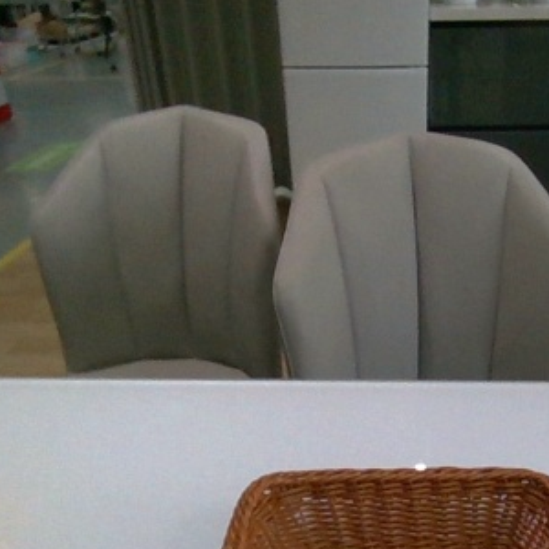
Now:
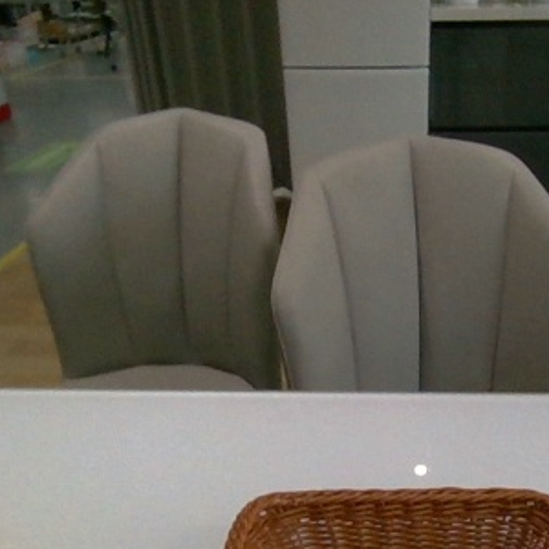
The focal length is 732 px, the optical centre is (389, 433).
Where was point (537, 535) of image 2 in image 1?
[531, 512]
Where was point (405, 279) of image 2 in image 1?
[404, 272]
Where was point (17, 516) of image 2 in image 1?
[27, 499]
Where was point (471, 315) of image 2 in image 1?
[469, 308]
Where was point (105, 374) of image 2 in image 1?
[108, 368]
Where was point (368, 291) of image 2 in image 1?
[368, 285]
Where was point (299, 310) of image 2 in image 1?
[300, 302]
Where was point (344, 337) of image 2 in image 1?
[345, 330]
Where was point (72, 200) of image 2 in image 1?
[76, 196]
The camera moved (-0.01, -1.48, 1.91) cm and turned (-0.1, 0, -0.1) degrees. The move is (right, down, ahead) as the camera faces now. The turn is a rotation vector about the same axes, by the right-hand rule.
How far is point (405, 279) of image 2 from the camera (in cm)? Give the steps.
Same point in image 1: (404, 272)
Lens distortion: small
With the camera's turn undone = (404, 272) rotated by (0.1, 0, 0.1) degrees = (404, 271)
Parallax in y = 271 - 279 = -8 px, too small to triangulate
Estimated depth ~ 109.1 cm
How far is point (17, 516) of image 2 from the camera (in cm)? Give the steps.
Same point in image 1: (27, 499)
Lens distortion: small
With the camera's turn undone = (27, 499) rotated by (0.1, 0, 0.1) degrees = (27, 497)
Parallax in y = 497 - 516 = -19 px
Pixels from centre = 497 - 433 = 64 px
Depth = (focal length * move down - pixels from centre * move ahead) / parallax = (732 * (-1.48) - 64 * 1.91) / (-19) = (-1083.36 - 122.24) / (-19) = -1205.6 / (-19) = 63.5 cm
